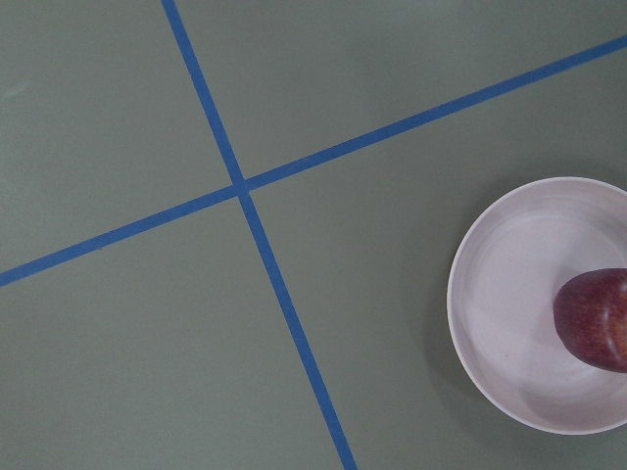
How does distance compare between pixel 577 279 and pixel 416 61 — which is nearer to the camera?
pixel 577 279

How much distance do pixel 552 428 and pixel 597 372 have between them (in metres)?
0.06

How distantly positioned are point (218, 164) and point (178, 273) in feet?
0.31

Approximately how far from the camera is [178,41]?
0.38 metres

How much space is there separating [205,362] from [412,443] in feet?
0.59

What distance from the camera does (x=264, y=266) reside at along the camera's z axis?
37.3 centimetres

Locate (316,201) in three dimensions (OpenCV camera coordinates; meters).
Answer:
(0.003, -0.030, 0.377)

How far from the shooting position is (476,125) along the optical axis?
0.39 m

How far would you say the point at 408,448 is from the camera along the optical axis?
368mm

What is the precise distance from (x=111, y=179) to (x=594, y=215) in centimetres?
39.8

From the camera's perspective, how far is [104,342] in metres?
0.36

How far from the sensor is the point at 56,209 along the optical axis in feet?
1.21

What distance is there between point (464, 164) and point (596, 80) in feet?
0.46

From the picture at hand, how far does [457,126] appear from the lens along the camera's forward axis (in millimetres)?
385

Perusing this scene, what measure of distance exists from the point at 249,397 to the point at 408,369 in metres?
0.13

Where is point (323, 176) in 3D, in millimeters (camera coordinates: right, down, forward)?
(9, -50, 379)

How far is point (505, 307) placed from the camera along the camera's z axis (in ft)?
1.22

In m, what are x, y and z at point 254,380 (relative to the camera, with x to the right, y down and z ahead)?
(-0.048, 0.116, 0.367)

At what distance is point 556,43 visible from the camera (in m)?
0.39

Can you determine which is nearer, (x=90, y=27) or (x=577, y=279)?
(x=577, y=279)
